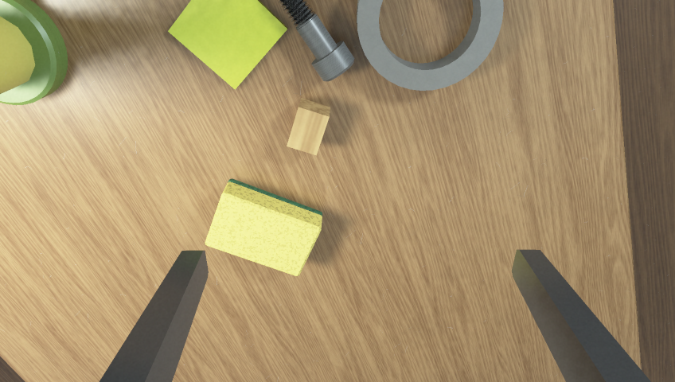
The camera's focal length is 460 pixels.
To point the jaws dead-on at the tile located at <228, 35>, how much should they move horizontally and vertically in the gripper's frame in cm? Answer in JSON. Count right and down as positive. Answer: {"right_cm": -9.2, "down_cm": -2.7}
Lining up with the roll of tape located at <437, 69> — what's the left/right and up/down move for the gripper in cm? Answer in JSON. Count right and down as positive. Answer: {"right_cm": 7.4, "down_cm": -0.5}
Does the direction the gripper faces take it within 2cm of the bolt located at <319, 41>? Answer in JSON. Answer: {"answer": false}
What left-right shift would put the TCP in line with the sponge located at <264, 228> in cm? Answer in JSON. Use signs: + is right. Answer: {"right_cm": -7.3}
